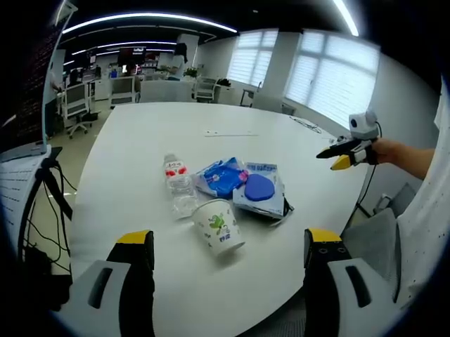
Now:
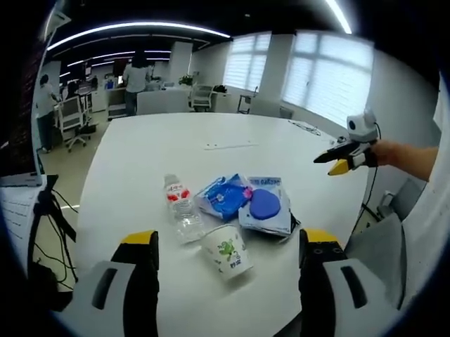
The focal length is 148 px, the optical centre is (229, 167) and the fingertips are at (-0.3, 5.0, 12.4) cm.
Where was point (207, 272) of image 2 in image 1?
[199, 248]
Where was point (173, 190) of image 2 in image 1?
[171, 167]
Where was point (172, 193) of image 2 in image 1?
[170, 169]
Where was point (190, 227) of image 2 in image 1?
[185, 201]
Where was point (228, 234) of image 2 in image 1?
[219, 209]
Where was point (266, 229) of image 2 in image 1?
[258, 209]
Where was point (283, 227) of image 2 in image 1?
[276, 209]
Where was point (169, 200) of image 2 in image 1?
[166, 175]
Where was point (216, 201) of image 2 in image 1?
[211, 181]
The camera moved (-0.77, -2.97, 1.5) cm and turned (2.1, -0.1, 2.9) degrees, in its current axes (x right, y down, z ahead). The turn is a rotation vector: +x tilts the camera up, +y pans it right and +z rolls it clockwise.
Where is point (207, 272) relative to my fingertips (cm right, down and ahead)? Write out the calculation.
Same point in image 1: (199, 248)
Lens distortion: too large to triangulate
Depth ≈ 20.2 cm
Right of the camera ≈ -3.6 cm
Down from the camera ≈ 17.8 cm
From the fingertips = (right, down, depth) − fingertips = (-3.6, 17.8, 20.2) − (-0.3, 5.0, 12.4) = (-3.3, 12.8, 7.8) cm
Between the fingers? no
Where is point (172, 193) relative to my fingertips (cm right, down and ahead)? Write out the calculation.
Same point in image 1: (170, 169)
Lens distortion: small
With the camera's turn undone = (170, 169) rotated by (-2.1, 0.1, -2.9) degrees = (171, 177)
Parallax in y = 177 − 193 = -16 px
Pixels from centre = 177 − 167 = 10 px
Depth = (focal length × move down − pixels from centre × move ahead) ÷ parallax = (148 × (-2.97) − 10 × 1.5) ÷ (-16) = (-439.56 − 15) ÷ (-16) = -454.56 ÷ (-16) = 28.4 cm
Right of the camera ≈ -11.5 cm
Down from the camera ≈ 5.4 cm
From the fingertips = (right, down, depth) − fingertips = (-11.5, 5.4, 28.4) − (-0.3, 5.0, 12.4) = (-11.2, 0.4, 16.0) cm
Between the fingers? no
